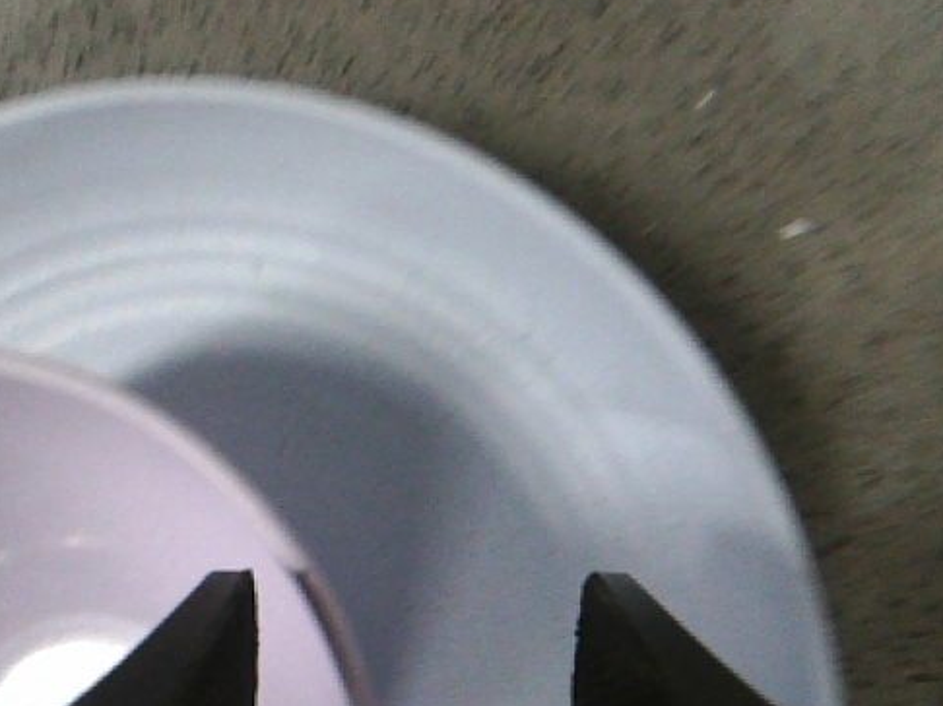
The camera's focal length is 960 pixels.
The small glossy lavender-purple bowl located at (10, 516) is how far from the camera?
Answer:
0.174 metres
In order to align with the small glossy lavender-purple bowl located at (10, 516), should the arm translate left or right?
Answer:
left
